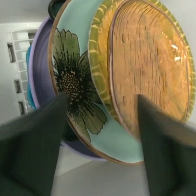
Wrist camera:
Operator: How should I move, left or right, to get my gripper in line with the orange scalloped plate seen at (152, 62)?
Robot: Right.
Operator: From the wrist camera view, how far is the pale green flowered plate seen at (72, 73) from the fingertips?
Robot: Approx. 4.9 centimeters.
Operator: how far till the fingertips are even with the orange scalloped plate seen at (152, 62)
Robot: Approx. 9.1 centimeters.
